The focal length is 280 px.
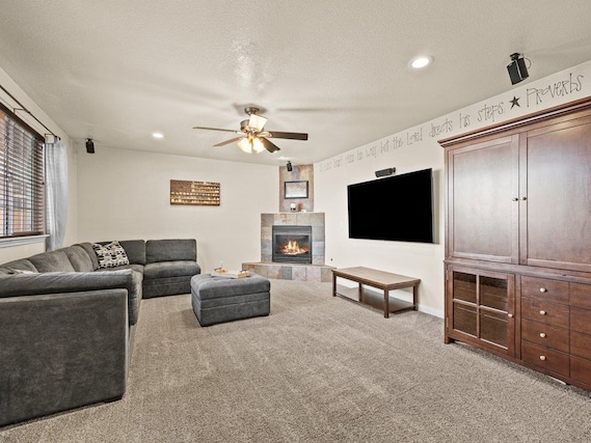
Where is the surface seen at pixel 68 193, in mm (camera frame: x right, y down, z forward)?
(-3201, -395, 4043)

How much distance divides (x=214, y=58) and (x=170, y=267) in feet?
11.2

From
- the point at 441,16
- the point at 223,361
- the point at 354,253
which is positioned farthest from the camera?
the point at 354,253

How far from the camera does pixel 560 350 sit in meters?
1.99

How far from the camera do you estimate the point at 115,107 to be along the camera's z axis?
10.8 feet

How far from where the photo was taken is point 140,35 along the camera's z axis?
201 cm

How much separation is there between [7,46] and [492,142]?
12.8 ft

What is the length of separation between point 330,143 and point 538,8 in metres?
3.17

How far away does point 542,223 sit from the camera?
2.09 meters

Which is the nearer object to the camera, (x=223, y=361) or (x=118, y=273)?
(x=118, y=273)

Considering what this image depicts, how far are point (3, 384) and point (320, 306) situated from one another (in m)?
3.09

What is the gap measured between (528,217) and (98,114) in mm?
4646

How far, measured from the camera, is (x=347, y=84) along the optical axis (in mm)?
2696

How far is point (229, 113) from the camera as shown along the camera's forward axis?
341 cm

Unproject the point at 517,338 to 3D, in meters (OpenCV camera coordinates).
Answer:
(1.79, 0.95, 2.22)

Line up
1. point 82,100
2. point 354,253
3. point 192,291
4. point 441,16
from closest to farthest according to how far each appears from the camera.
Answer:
point 441,16 → point 82,100 → point 192,291 → point 354,253

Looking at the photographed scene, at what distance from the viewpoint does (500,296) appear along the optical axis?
2368 millimetres

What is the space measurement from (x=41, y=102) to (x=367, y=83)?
352 cm

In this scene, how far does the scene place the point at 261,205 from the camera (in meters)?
6.45

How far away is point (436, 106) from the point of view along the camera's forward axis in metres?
3.19

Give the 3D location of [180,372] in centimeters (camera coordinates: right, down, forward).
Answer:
(-91, 120, 226)

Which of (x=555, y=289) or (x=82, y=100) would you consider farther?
(x=82, y=100)
